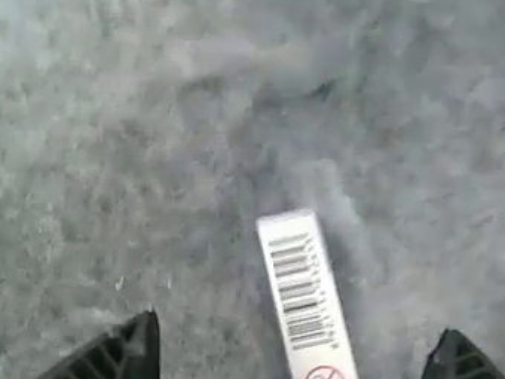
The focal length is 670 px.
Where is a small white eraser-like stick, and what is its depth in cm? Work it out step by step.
Location: (323, 369)
Edges: (283, 339), (345, 324)
Apparent size = √((345 − 283)² + (339 − 324)²) = 64 px
Actual size ≈ 1.6 cm
Depth = focal length × actual size ÷ apparent size = 670 × 1.6 ÷ 64 = 16.8 cm
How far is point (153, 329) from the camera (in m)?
0.13
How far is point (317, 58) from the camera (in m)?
0.18
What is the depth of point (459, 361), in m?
0.12
